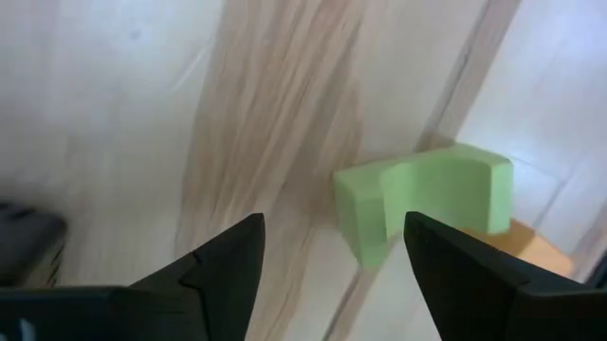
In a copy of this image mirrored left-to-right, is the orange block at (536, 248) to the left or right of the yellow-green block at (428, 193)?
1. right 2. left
2.
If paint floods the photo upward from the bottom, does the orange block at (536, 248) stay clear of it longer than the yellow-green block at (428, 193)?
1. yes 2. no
2.
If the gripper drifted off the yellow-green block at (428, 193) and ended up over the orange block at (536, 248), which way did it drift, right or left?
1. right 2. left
1.
